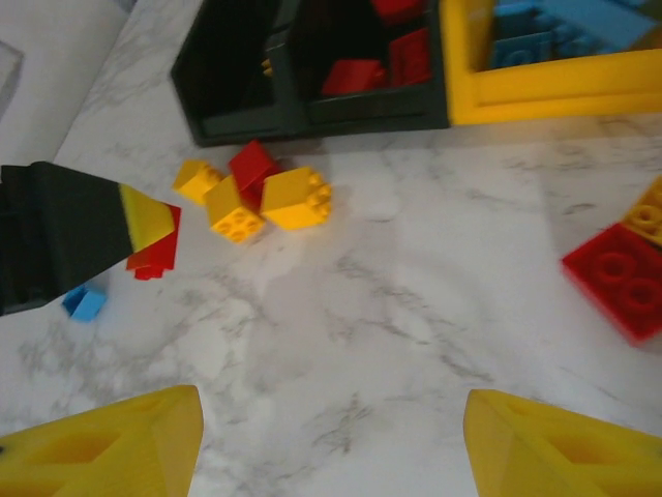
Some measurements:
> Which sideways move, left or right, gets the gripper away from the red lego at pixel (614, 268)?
left
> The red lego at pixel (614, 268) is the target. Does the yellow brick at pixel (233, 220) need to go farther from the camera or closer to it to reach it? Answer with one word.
closer
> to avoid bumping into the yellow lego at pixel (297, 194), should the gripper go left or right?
right
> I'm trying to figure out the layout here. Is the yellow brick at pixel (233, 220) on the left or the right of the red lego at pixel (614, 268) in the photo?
left
